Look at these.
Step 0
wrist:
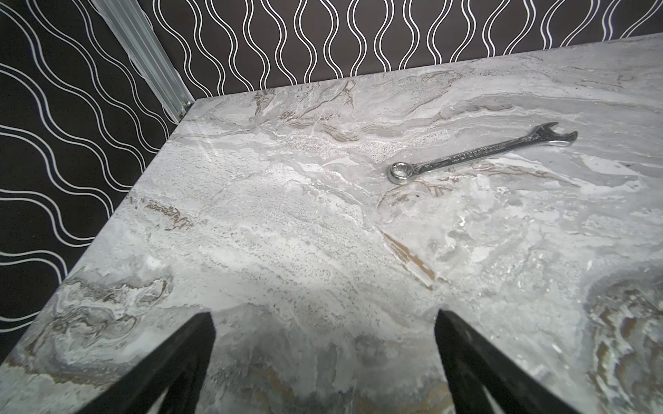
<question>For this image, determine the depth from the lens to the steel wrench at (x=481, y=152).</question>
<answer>8.6 inches</answer>
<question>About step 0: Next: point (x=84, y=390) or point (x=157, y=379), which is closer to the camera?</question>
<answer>point (x=157, y=379)</answer>
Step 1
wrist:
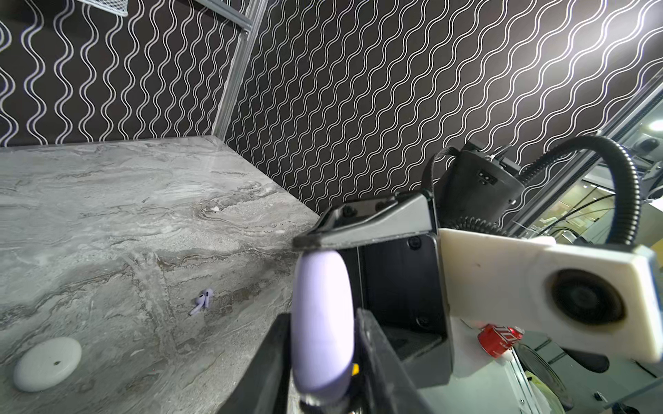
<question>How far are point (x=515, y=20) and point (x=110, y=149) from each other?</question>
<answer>40.8 inches</answer>
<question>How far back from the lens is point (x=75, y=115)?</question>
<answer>21.2 inches</answer>
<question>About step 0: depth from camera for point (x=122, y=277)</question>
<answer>7.6 inches</answer>
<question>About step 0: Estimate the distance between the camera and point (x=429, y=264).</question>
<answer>6.4 inches</answer>
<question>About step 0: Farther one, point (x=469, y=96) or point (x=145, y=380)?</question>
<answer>point (x=469, y=96)</answer>
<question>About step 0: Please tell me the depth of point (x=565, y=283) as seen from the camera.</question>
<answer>5.6 inches</answer>
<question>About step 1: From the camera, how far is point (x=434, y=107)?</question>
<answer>26.0 inches</answer>
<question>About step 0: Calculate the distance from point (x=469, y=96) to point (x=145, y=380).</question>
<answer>14.0 inches</answer>
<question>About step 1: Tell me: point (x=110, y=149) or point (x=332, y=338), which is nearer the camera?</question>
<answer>point (x=332, y=338)</answer>
